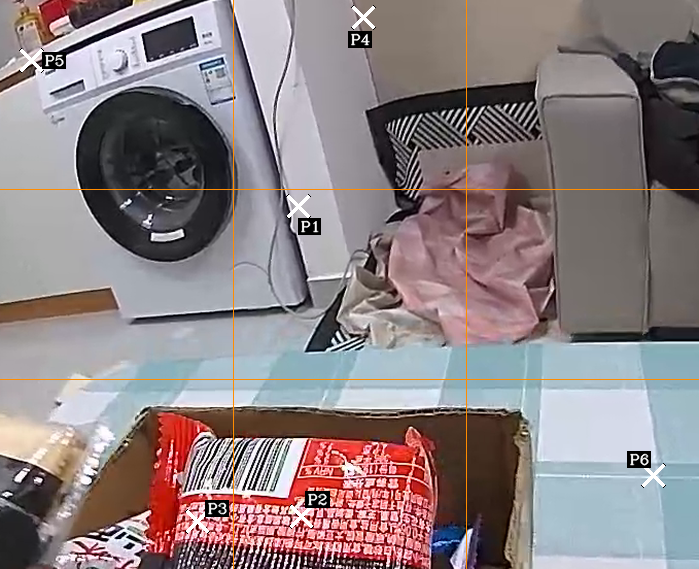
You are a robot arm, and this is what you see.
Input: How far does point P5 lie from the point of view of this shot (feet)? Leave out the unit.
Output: 6.4
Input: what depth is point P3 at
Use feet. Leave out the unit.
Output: 0.4
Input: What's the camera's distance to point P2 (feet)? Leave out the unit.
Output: 0.4
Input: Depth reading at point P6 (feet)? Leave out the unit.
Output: 1.2
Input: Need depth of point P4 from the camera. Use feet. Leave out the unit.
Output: 7.6
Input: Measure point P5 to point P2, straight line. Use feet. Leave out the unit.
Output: 7.6
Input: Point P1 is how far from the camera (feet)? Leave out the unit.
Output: 6.7
